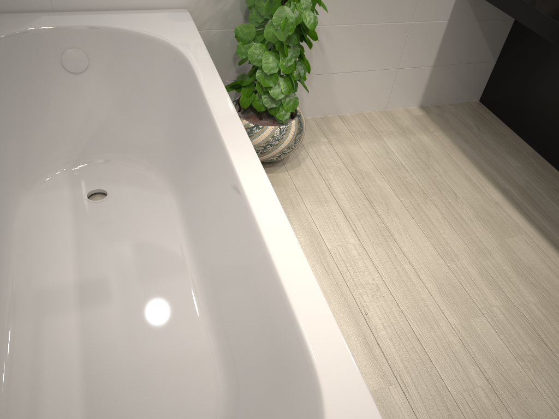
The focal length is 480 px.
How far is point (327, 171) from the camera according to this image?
2.50 meters

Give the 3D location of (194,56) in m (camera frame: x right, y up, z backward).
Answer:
(-0.33, 0.53, -1.85)

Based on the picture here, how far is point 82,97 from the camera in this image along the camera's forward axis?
6.96 feet

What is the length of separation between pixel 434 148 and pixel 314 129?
697 millimetres

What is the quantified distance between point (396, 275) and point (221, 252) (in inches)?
33.0

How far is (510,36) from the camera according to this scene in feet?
9.54

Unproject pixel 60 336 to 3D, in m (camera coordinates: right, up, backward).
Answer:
(-0.74, -0.48, -1.63)

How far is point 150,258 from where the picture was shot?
191 cm

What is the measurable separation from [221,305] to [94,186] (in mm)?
956

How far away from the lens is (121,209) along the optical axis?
6.89 feet

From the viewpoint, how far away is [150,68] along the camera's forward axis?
80.0 inches

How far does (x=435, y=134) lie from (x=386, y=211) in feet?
2.68

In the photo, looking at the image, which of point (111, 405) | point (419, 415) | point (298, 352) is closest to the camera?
point (298, 352)

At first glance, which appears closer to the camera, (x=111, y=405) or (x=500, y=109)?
(x=111, y=405)

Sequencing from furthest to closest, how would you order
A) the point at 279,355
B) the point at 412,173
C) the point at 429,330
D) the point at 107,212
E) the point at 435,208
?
the point at 412,173 > the point at 435,208 > the point at 107,212 > the point at 429,330 > the point at 279,355

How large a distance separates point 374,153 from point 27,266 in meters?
1.77

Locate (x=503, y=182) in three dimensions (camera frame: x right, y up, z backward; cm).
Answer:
(120, 6, -259)

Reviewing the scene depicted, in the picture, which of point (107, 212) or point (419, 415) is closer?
point (419, 415)

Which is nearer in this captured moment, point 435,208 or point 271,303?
point 271,303

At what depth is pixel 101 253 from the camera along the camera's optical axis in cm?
191

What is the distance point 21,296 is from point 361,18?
79.6 inches

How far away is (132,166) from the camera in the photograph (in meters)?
2.31

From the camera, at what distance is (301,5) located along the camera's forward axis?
2.02 metres
